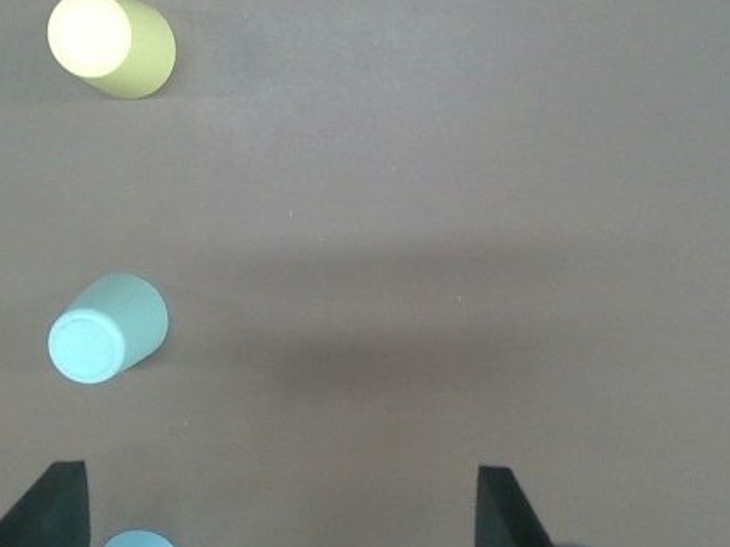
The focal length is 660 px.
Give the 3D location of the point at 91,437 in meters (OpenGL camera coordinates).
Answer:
(-0.239, -0.142, -0.569)

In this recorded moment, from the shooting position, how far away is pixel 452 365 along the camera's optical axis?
0.562 metres

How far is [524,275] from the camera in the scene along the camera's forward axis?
0.549 m

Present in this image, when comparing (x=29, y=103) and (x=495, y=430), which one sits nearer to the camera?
(x=29, y=103)

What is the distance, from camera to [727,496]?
0.591m

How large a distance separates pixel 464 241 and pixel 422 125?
10.0 cm

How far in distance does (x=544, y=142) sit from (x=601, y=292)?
0.133 m

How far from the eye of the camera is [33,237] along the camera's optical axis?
53.3cm

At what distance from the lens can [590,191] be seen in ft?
1.759

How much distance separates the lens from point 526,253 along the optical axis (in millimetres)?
545

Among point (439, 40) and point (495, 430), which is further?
point (495, 430)

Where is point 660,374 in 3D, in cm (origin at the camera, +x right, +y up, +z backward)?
(24.8, -8.4, -56.8)

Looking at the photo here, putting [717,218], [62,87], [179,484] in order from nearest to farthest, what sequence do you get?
[62,87], [717,218], [179,484]

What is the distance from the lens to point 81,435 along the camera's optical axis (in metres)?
0.569

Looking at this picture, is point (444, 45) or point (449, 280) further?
point (449, 280)

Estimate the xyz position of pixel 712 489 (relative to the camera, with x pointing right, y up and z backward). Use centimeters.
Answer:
(29.9, -18.6, -59.0)

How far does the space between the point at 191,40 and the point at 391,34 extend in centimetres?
15.7

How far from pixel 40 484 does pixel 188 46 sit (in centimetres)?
43.9

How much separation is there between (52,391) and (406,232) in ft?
1.093

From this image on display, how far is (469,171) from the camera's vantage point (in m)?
0.530

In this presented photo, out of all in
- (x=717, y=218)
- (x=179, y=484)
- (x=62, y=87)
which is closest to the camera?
(x=62, y=87)

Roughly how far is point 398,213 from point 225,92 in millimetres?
168

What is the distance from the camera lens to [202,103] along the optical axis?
0.515 meters
